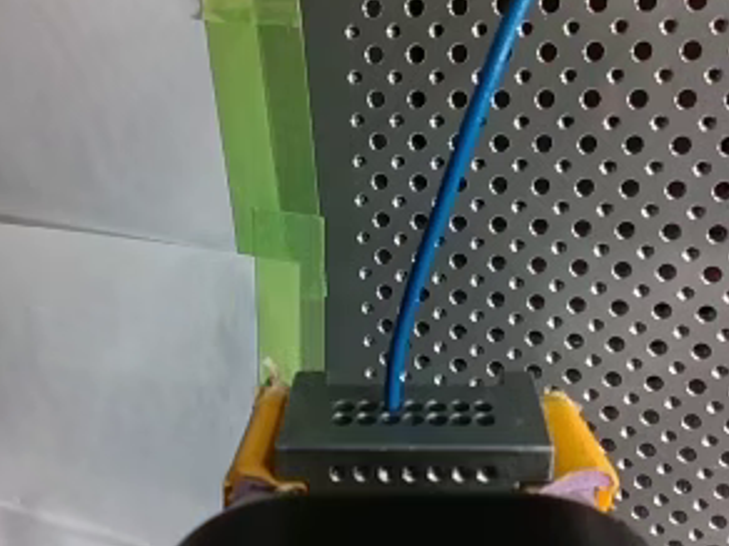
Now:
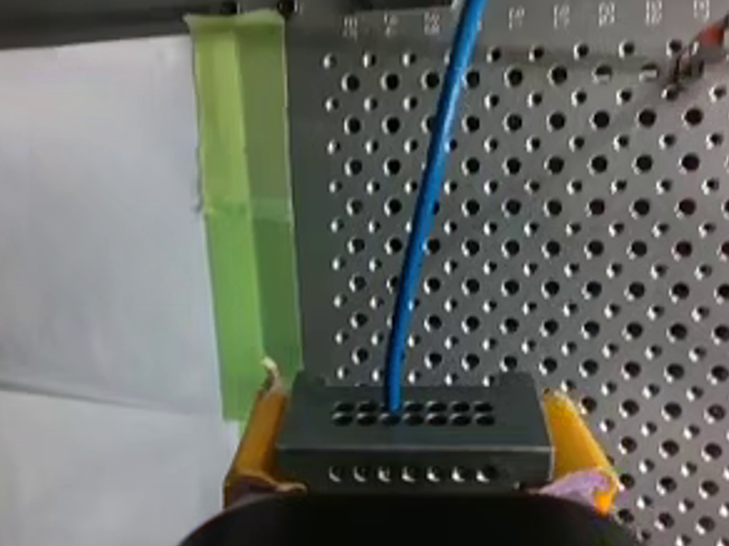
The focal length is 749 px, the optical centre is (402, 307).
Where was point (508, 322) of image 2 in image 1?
[540, 141]
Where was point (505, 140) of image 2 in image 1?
out of view
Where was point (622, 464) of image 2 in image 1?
[659, 295]
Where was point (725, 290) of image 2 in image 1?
out of view
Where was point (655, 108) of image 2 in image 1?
out of view
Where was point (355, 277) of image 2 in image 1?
[373, 93]
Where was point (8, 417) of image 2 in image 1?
[17, 254]
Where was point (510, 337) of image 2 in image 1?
[542, 157]
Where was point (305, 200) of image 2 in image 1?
[316, 2]
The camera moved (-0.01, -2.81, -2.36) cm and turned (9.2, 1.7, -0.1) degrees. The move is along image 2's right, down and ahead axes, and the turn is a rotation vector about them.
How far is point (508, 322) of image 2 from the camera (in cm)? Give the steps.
Same point in image 1: (540, 141)
Lens distortion: small
With the camera's turn undone = (540, 141) rotated by (-9.2, -1.7, 0.1) degrees = (515, 265)
Parallax in y = 265 - 322 = -57 px
Pixels from centre = 265 - 307 = -42 px
Depth = (focal length * move down - pixels from centre * move ahead) / parallax = (749 * (-2.81) - (-42) * (-2.36)) / (-57) = (-2104.69 - 99.12) / (-57) = -2203.81 / (-57) = 38.7 cm
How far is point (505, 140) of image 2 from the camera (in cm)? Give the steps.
Same point in image 1: out of view, so can't triangulate
Depth: about 36.2 cm
